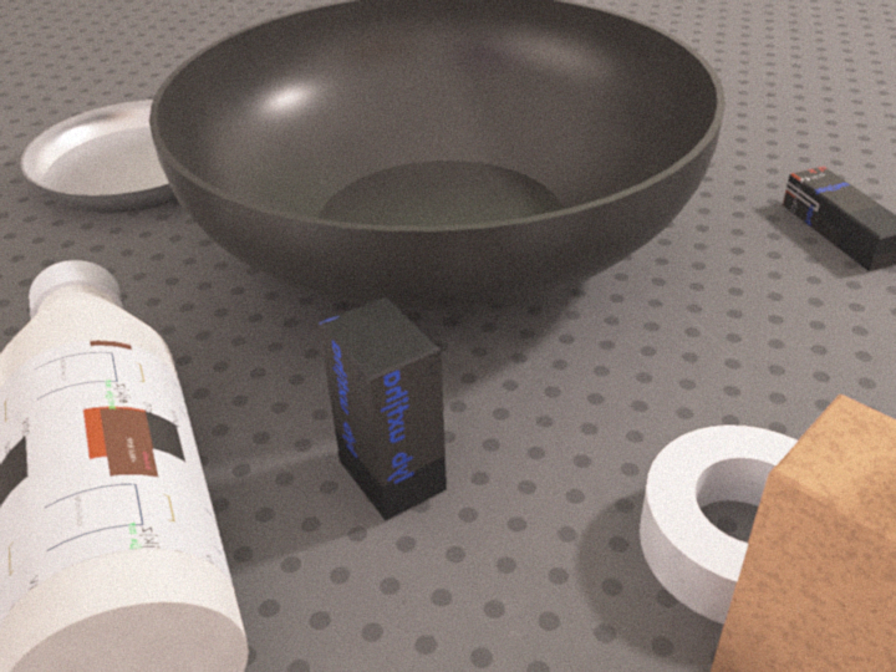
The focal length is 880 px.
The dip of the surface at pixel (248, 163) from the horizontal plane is 41°.
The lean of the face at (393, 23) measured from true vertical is 8°.
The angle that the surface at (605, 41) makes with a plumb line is 8°.
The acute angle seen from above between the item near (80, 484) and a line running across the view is 68°.
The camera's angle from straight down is 51°.
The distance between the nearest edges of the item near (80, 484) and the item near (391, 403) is 0.041 m.
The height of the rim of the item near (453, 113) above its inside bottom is 0.063 m.
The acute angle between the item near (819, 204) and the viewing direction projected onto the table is 18°.
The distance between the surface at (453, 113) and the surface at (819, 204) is 0.177 m.
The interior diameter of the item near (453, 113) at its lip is 0.214 m.
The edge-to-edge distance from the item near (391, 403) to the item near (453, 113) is 0.016 m.
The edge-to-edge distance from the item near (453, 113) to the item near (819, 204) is 0.058 m.
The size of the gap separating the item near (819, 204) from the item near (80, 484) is 0.270 m.
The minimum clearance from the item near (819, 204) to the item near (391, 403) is 0.205 m.
